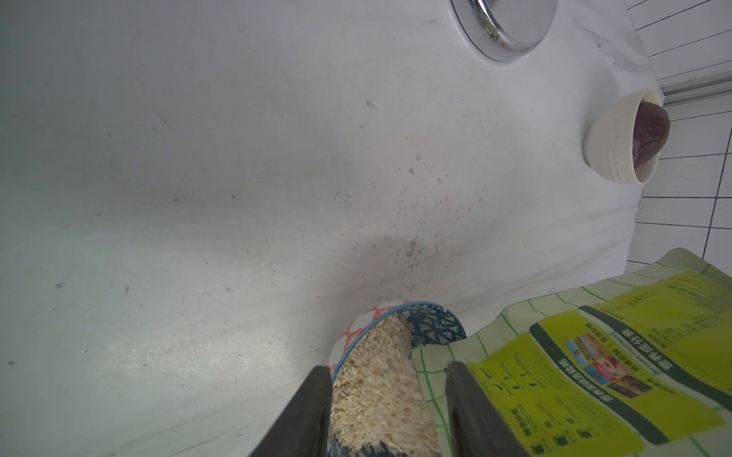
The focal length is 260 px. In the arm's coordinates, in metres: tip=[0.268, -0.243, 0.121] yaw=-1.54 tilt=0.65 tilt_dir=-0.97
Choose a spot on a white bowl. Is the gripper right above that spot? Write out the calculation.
White bowl: at (608, 137)
Going straight down, the gripper lands at: (299, 289)
Error right in the image ≈ 0.380 m
Error up in the image ≈ 0.125 m
Image right, in the arm's axes = (cos(yaw), sin(yaw)) = (cos(-1.54), sin(-1.54)) = (0.031, -1.000)
Image up, in the arm's axes = (-sin(yaw), cos(yaw)) = (1.000, 0.031)
Move = error right · image right + error up · image up = 0.380 · (0.031, -1.000) + 0.125 · (1.000, 0.031) = (0.137, -0.376) m
New position = tip + move = (0.268, -0.243) + (0.137, -0.376) = (0.405, -0.619) m
Distance to move = √(0.137² + (-0.376)²) = 0.400 m
Lined up (within 0.02 m)? 0.400 ≥ 0.02, so no
